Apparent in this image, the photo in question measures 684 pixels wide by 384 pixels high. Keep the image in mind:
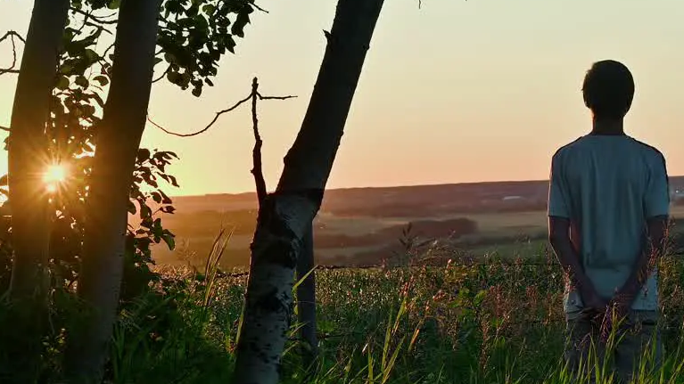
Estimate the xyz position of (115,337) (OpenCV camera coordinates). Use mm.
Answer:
(-965, 621, 4398)

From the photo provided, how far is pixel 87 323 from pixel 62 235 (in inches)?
71.0

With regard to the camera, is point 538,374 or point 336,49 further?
point 538,374

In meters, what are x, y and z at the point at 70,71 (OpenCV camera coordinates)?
(-1.36, -0.60, 5.20)

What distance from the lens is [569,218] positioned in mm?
4889

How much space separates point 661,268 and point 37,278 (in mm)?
4572

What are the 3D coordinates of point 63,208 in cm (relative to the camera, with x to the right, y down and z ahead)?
(-132, 8, 493)

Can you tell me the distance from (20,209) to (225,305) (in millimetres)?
5696

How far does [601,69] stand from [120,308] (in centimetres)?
250

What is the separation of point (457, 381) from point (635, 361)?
8.85 ft

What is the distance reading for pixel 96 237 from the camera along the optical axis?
11.3ft

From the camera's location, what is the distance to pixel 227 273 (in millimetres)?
11231

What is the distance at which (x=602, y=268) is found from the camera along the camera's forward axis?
15.9 ft

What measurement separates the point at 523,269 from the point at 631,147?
7846 millimetres

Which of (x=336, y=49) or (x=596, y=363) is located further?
(x=596, y=363)

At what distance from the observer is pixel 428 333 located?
918cm

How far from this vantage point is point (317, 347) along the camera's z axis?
6.52 meters

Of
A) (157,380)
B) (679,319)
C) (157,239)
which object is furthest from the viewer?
(679,319)

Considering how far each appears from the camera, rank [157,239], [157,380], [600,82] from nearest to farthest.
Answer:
[157,380] → [600,82] → [157,239]

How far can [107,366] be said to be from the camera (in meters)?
4.37

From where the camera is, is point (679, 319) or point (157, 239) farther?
point (679, 319)

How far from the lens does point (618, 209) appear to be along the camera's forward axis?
4.80 meters

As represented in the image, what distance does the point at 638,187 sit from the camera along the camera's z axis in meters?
4.78
